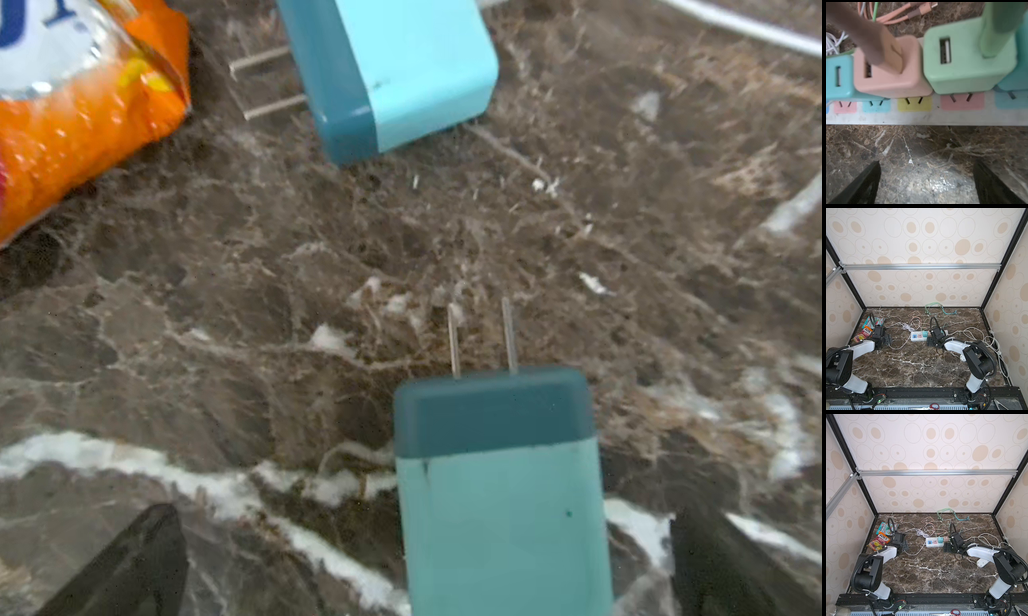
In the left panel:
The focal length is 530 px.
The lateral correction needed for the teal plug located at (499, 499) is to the right.
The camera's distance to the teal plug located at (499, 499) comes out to 104mm.
